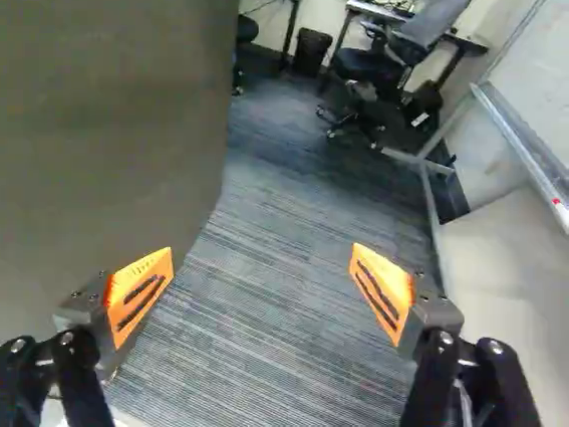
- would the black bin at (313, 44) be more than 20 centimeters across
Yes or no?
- yes
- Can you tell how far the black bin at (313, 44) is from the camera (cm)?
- 251.3 centimeters from the camera.
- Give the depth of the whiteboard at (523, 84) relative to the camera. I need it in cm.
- Close to 104.6 centimeters.
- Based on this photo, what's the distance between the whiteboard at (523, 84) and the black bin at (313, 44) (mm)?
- Around 1927 millimeters, point to point.
